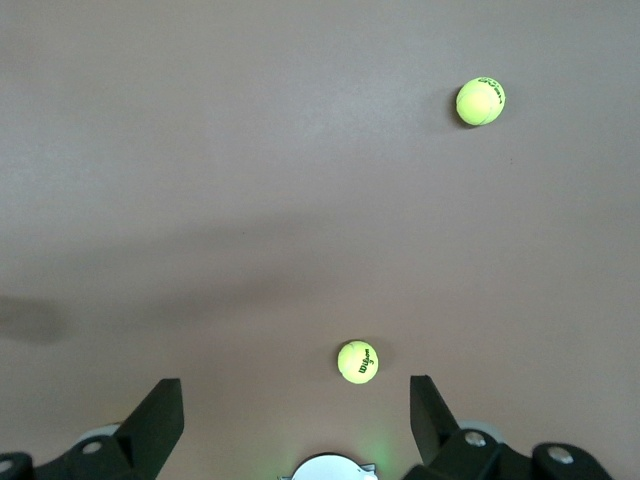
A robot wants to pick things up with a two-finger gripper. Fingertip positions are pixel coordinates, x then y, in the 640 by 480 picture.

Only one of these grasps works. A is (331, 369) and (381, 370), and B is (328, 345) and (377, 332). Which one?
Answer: A

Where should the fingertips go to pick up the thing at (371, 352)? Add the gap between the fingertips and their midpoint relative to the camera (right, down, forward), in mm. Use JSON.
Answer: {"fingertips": [[333, 364], [381, 353]], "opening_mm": 86, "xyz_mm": [61, 202, 665]}

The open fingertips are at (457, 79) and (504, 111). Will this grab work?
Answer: Yes

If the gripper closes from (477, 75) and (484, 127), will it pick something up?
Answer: Yes

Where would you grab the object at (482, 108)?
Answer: [[470, 73], [481, 131]]

